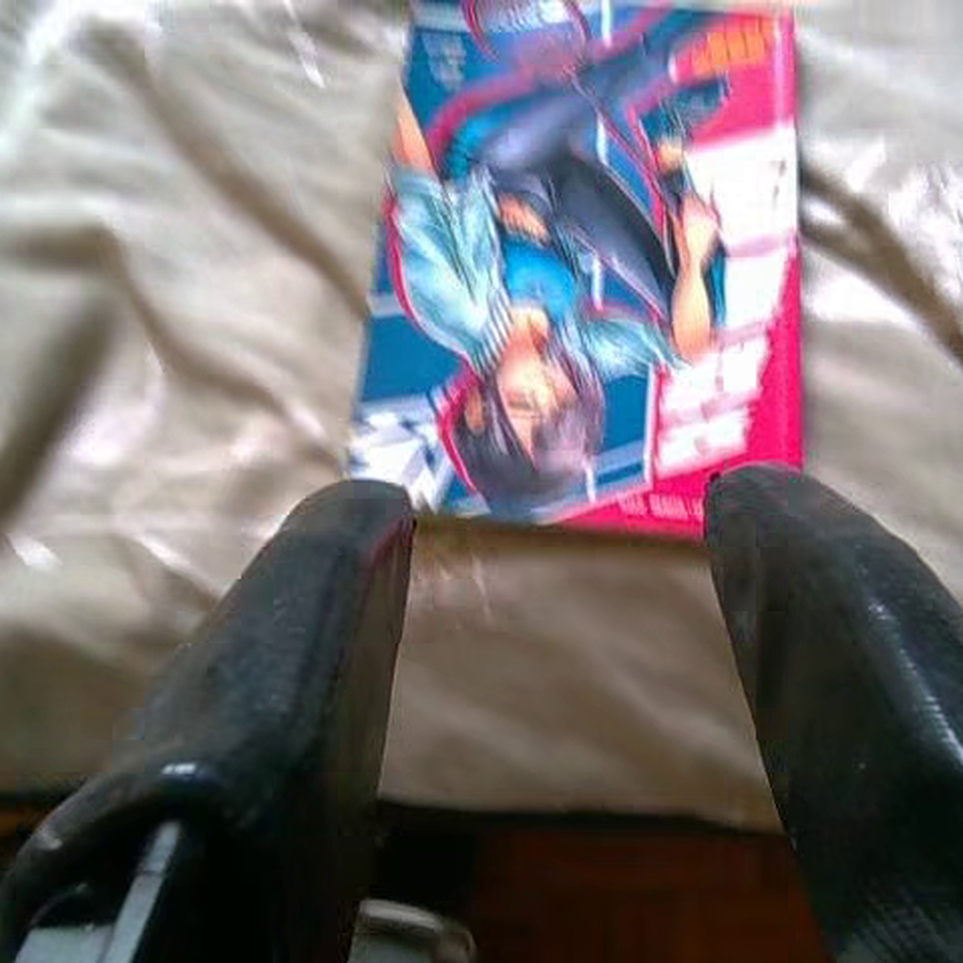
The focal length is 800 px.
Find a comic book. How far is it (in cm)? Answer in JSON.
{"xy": [582, 340], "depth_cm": 26.5}
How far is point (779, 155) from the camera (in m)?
0.278
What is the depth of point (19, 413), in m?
0.255
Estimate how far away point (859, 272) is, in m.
0.273
